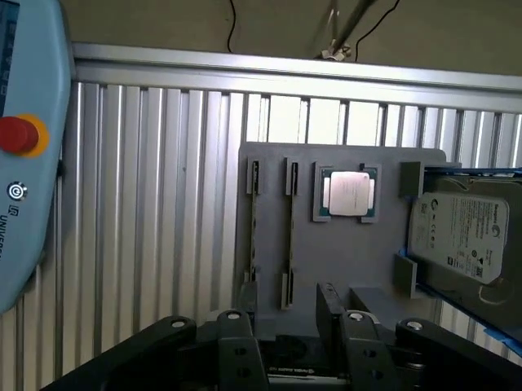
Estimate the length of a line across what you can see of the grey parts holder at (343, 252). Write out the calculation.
True size ≈ 17.1 cm
Edge pixels: (237, 238), (404, 244)
Apparent size = sqrt((404 - 237)^2 + (244 - 238)^2) = 167 px
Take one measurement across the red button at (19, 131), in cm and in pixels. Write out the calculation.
True size ≈ 2.7 cm
Edge pixels: (19, 118), (19, 152)
Apparent size = 152 - 118 = 34 px
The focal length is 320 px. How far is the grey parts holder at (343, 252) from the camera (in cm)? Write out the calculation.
Depth = focal length * true size / apparent size = 320 * 17.1 / 167 = 32.8 cm
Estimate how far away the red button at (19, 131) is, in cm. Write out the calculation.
Depth = focal length * true size / apparent size = 320 * 2.7 / 34 = 25.4 cm
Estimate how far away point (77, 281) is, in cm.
32.6
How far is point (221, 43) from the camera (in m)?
1.12
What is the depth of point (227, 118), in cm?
32.0
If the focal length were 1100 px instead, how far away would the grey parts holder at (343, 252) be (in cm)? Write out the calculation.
Depth = focal length * true size / apparent size = 1100 * 17.1 / 167 = 112.6 cm
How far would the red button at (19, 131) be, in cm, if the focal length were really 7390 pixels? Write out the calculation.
Depth = focal length * true size / apparent size = 7390 * 2.7 / 34 = 586.9 cm
